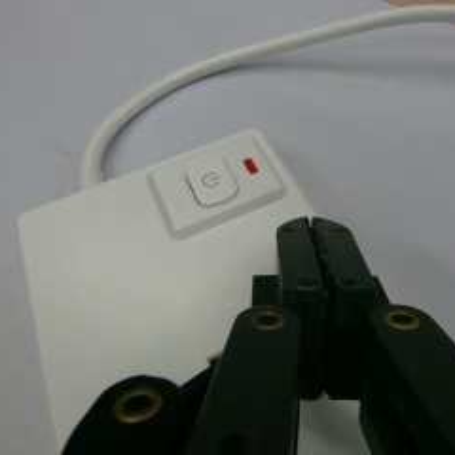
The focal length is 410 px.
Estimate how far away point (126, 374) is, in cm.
10.1
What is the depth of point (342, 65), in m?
0.200
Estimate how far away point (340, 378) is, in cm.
8.0
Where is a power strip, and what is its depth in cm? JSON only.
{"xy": [148, 249], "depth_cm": 12.0}
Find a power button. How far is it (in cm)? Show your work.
Location: (211, 182)
Edge pixels: (192, 190), (228, 173)
Apparent size = √((228 − 192)² + (190 − 173)²) = 40 px
Actual size ≈ 1.3 cm
Distance from the camera = focal length × actual size / apparent size = 410 × 1.3 / 40 = 13.3 cm
